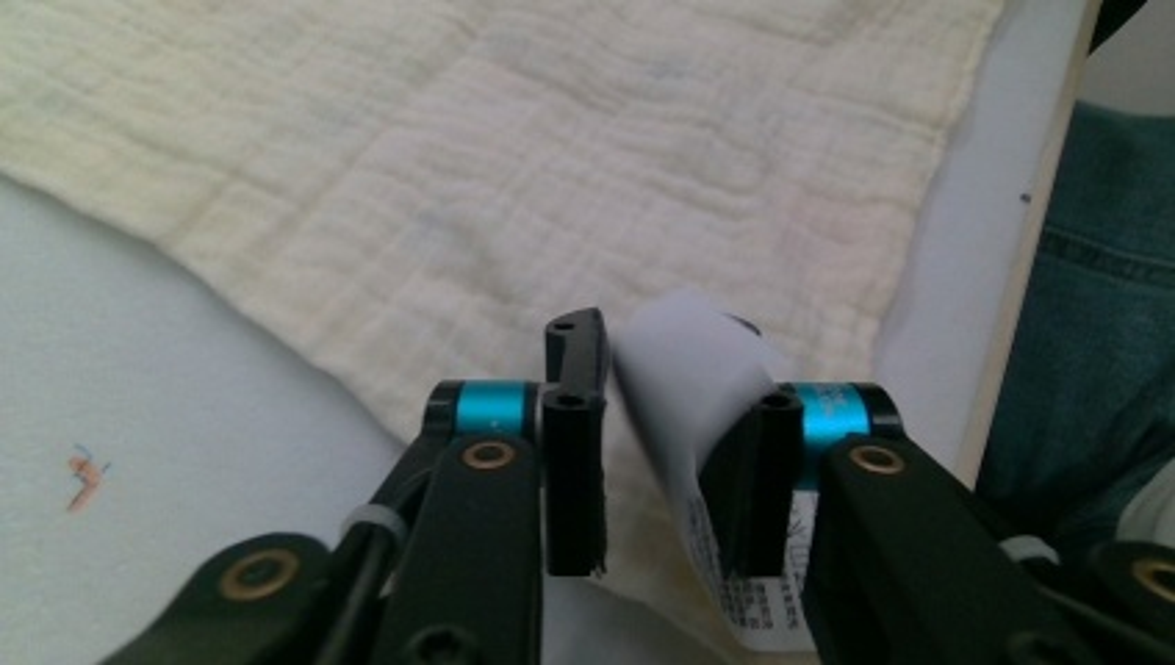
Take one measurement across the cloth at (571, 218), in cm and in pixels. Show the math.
Physical size ≈ 20.5 cm
Opposite edges: (98, 218), (915, 218)
Size in pixels = 915 - 98 = 817 px
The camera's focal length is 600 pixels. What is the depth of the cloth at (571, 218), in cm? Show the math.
Depth = focal length * physical size / size in pixels = 600 * 20.5 / 817 = 15.1 cm
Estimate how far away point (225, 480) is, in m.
0.117
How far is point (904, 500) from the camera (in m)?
0.063
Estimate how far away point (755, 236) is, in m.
0.149
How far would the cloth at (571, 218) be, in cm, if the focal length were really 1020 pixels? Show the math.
Depth = focal length * physical size / size in pixels = 1020 * 20.5 / 817 = 25.6 cm
